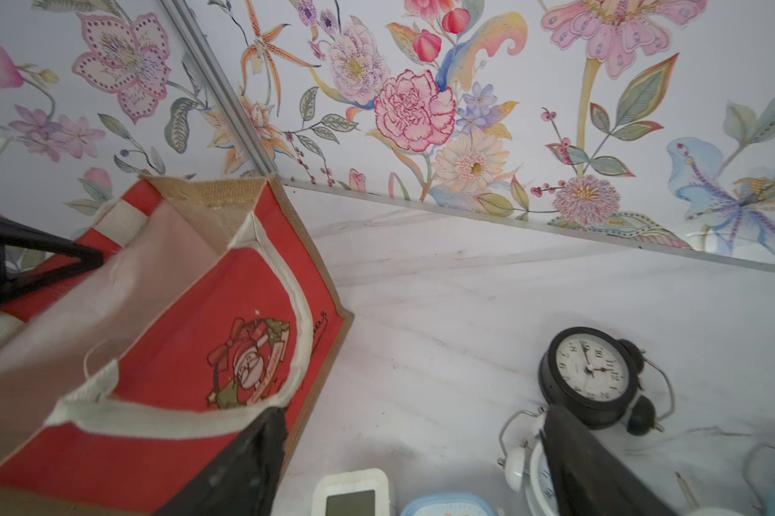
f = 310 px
Operator: Using column numbers that increase to the right, is the column of the black alarm clock at (x=587, y=373) the bigger number compared with the white digital clock at (x=351, y=508)?
Robot: Yes.
Operator: Sweeping your eyes left to right across the picture, which one do you see second, the white digital clock at (x=351, y=508) or the black alarm clock at (x=587, y=373)?
Robot: The black alarm clock.
